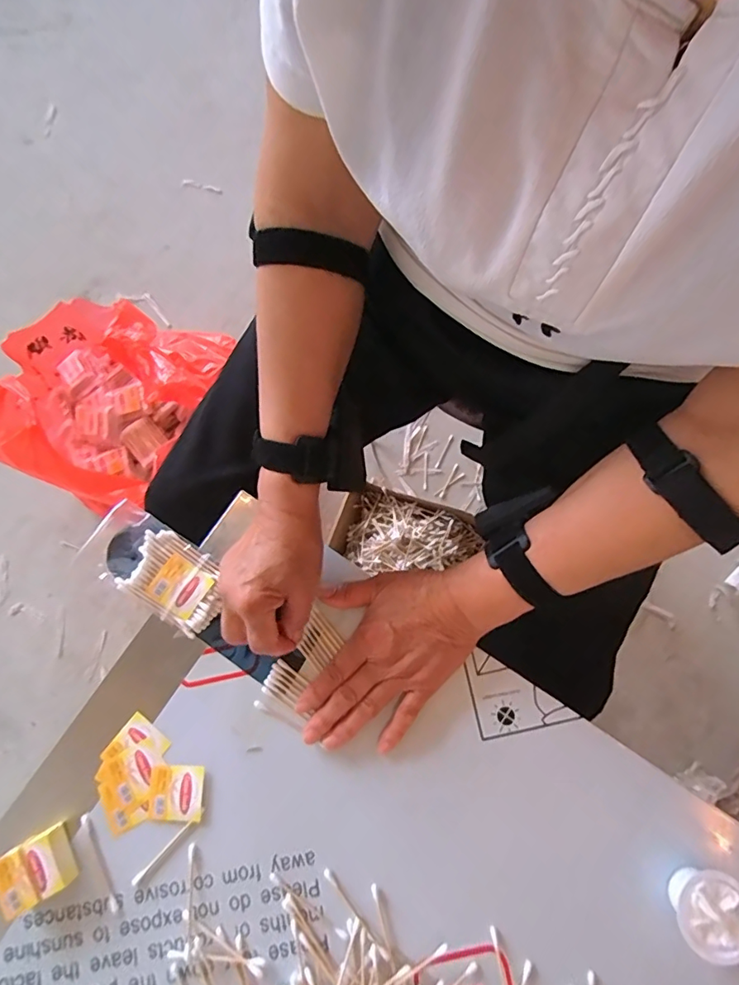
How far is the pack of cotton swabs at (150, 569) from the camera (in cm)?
41.8
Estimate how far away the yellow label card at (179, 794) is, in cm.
38.5
